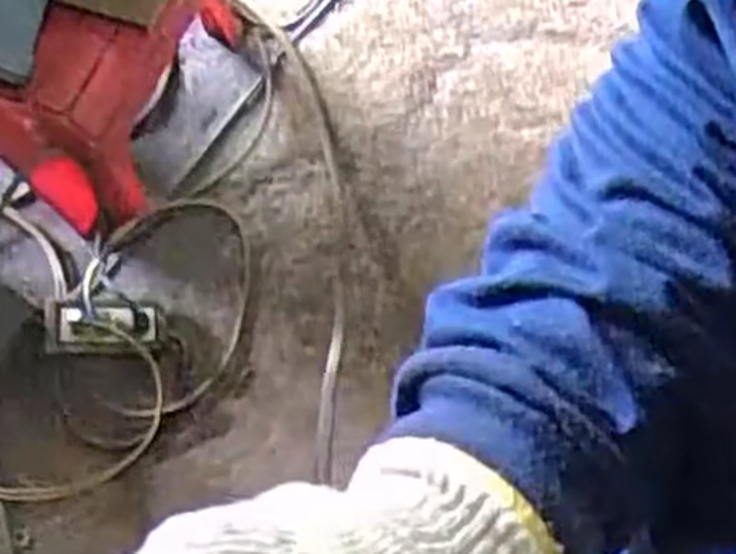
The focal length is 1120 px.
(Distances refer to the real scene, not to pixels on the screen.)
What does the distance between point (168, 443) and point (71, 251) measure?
27.0 cm

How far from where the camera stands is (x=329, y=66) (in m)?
1.423

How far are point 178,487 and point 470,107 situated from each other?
0.586m

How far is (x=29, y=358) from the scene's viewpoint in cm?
123.0

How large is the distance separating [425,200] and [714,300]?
104.7 cm

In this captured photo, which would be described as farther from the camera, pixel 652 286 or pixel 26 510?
pixel 26 510

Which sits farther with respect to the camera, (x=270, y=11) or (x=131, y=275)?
(x=270, y=11)

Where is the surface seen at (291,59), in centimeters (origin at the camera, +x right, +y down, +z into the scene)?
(-9.7, -27.5, 141.1)

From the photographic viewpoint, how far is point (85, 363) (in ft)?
4.093

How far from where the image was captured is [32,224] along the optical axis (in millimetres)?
1323

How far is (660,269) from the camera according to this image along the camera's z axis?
1.043ft

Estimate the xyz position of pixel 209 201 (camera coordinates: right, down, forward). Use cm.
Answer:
(-19.0, -9.0, 134.1)

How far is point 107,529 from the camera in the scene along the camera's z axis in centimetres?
121.1

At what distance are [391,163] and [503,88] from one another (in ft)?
0.584

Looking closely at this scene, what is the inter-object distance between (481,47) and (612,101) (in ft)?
3.663

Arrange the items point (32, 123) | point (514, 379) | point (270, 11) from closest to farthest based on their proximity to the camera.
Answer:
point (514, 379)
point (32, 123)
point (270, 11)

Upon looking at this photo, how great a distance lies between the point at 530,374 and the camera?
0.297 m

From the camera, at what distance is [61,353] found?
4.078ft

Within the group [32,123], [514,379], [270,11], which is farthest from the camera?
[270,11]

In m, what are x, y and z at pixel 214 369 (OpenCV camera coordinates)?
(-0.175, 0.105, 1.279)

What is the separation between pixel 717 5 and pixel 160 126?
3.647ft

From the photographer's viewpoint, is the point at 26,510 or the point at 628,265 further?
the point at 26,510

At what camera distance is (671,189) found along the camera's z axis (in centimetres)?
32.7
